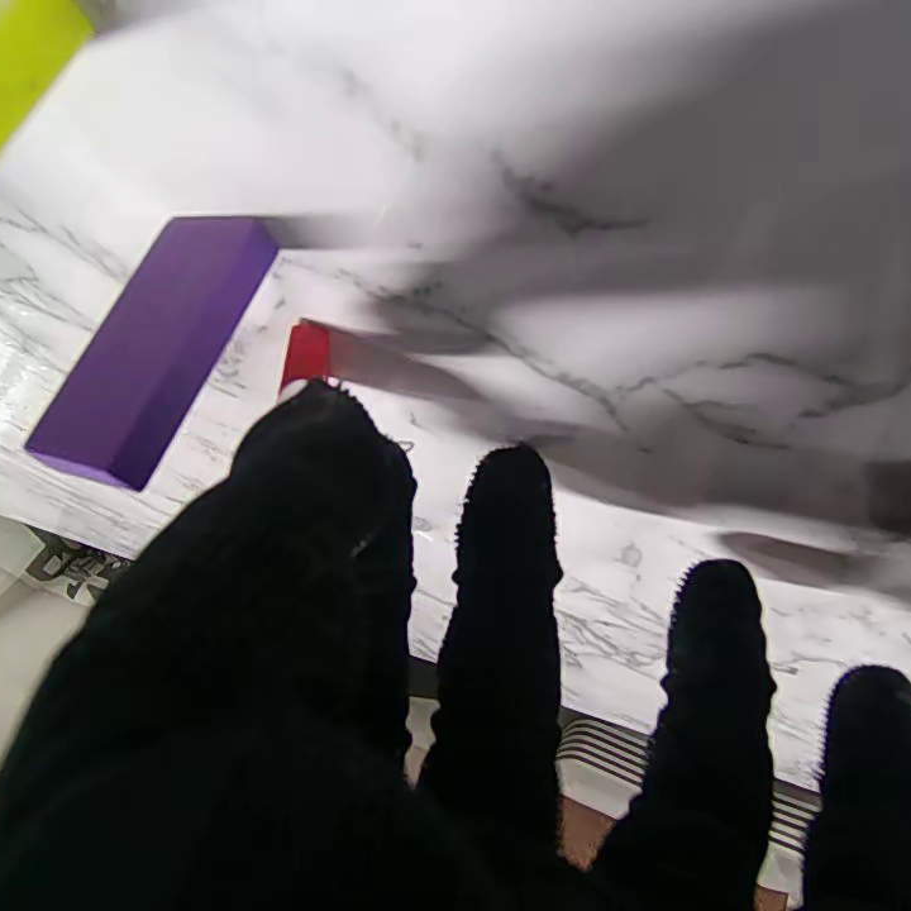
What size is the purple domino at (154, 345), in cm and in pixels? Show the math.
Actual size ≈ 4.3 cm
Edge pixels: (80, 474), (229, 217)
Apparent size = sqrt((229 - 80)^2 + (474 - 217)^2) = 297 px
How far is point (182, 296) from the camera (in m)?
0.098
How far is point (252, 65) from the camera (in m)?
0.075
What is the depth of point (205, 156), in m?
0.092
